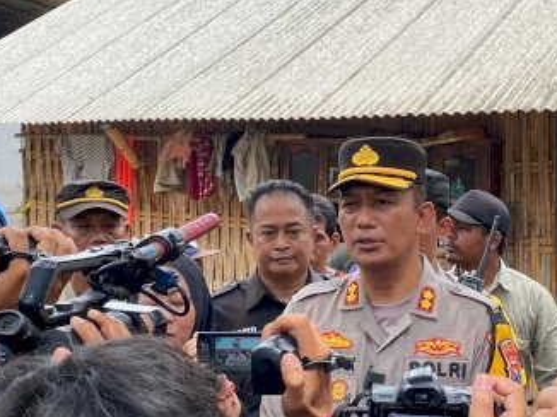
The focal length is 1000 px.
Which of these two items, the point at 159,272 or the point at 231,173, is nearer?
the point at 159,272

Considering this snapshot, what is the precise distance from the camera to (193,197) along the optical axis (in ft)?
31.2

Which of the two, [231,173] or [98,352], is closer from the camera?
[98,352]

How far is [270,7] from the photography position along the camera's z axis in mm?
10085

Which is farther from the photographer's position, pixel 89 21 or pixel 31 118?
pixel 89 21

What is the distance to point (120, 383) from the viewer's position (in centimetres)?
150

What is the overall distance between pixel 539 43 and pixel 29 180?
560 centimetres

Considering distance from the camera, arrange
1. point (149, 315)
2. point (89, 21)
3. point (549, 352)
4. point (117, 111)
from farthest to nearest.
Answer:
point (89, 21)
point (117, 111)
point (549, 352)
point (149, 315)

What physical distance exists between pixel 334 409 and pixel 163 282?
2.05 ft

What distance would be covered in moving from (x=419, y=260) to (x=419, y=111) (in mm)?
4262

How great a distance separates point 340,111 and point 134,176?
303 centimetres

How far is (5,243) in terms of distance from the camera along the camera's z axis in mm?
2653

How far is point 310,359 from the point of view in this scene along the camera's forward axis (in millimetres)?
2050

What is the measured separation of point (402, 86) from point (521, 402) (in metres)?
6.32

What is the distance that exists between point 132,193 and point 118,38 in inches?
65.5

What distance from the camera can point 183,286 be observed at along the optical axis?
2741mm

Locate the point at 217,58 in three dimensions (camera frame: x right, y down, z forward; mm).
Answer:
(-548, -1374, 9268)

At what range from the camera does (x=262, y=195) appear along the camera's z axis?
4089mm

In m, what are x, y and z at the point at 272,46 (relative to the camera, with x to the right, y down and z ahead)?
(-0.05, -1.48, 9.21)

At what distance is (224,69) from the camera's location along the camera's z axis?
9.00 meters

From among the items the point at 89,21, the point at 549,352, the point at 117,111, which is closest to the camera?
the point at 549,352

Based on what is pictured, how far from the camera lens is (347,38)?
8.92 metres

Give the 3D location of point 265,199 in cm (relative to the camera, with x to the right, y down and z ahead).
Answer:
(-5, -4, 405)
